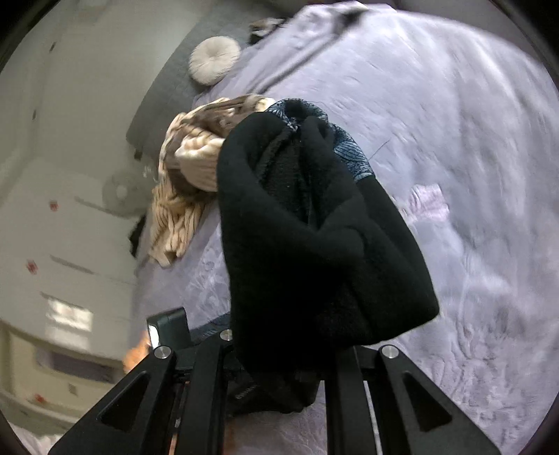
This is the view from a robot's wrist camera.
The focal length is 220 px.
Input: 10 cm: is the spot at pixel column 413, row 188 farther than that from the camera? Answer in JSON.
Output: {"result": true}
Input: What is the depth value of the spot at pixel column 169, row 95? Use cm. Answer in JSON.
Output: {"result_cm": 119.3}
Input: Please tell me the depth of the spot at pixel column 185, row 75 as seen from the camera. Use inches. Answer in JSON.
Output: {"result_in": 43.2}
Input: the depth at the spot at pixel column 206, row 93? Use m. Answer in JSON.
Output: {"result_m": 1.188}
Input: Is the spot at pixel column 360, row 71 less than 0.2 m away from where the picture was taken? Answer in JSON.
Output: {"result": false}
